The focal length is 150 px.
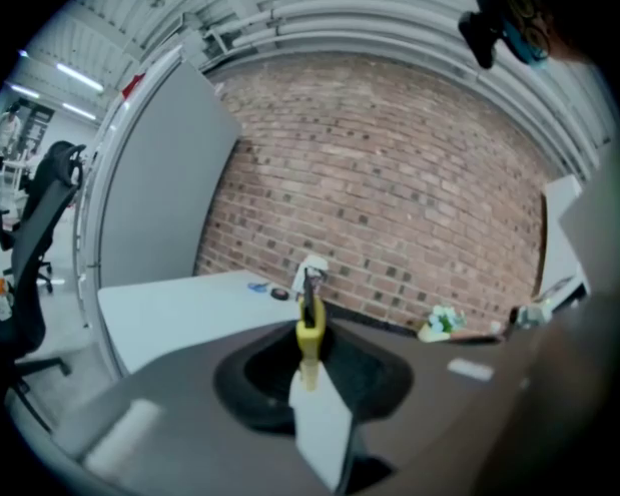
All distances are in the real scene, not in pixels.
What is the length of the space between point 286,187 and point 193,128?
0.496 metres

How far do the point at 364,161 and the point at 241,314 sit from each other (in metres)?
0.749

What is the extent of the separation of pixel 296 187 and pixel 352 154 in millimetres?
301

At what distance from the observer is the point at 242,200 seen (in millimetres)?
726

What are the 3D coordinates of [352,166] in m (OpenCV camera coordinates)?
(0.190, -0.365, 0.619)

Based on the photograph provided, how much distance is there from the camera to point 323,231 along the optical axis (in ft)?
2.104

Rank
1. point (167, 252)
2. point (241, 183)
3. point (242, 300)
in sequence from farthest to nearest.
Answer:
point (241, 183) > point (167, 252) > point (242, 300)

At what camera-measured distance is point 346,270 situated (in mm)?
619

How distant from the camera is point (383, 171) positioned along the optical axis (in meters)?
0.591

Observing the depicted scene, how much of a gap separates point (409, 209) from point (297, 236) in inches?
19.62

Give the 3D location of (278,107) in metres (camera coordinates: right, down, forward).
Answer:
(-0.185, -0.846, 0.703)

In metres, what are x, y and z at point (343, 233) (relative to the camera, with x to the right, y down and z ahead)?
(0.139, -0.059, 0.624)

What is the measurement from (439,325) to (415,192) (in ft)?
1.749

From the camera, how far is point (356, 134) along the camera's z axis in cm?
61.5

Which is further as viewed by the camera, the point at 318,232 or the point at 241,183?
the point at 241,183

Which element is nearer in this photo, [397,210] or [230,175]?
[397,210]

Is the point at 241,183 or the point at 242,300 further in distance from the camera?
the point at 241,183

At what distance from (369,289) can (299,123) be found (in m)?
0.894

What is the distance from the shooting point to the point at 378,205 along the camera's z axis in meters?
0.596

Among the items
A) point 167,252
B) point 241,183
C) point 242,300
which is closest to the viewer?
point 242,300

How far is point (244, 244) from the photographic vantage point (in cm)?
71.7

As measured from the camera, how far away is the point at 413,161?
1.845ft

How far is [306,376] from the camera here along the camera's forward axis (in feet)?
0.360
